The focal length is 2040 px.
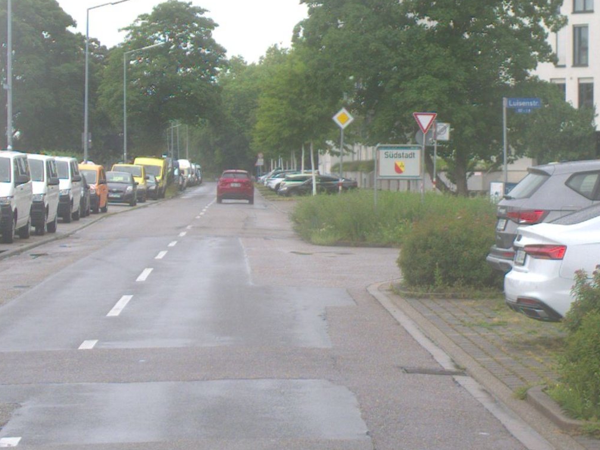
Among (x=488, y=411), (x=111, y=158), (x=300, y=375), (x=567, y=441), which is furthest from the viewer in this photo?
(x=111, y=158)

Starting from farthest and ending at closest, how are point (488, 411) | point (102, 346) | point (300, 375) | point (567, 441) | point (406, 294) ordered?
point (406, 294)
point (102, 346)
point (300, 375)
point (488, 411)
point (567, 441)

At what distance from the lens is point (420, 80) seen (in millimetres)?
79474

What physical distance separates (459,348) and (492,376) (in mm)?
2173

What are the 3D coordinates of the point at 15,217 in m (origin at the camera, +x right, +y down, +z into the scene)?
(-5.57, -0.14, 39.88)

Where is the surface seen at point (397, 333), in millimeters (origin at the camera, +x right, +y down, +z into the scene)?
(905, 1000, 19009)

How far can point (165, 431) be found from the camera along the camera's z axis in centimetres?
1205

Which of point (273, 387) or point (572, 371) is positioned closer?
point (273, 387)

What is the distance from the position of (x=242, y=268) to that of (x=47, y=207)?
18.3 meters

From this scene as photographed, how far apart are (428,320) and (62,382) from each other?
7761 millimetres

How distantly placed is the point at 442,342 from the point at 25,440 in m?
7.40

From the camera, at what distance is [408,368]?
15.8 metres

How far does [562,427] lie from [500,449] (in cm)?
93

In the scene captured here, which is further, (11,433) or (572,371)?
(572,371)

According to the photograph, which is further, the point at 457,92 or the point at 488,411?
the point at 457,92

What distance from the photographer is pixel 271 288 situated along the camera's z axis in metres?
24.9

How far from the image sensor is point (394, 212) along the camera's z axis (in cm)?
4268

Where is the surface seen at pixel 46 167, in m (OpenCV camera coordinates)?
(-5.85, -1.31, 47.09)

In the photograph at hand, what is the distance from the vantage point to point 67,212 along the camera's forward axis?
50.9m

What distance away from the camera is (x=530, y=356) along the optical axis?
1674 centimetres

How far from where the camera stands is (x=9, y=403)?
13.2 metres

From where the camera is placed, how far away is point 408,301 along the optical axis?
2358 centimetres

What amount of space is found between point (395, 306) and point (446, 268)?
2655 millimetres
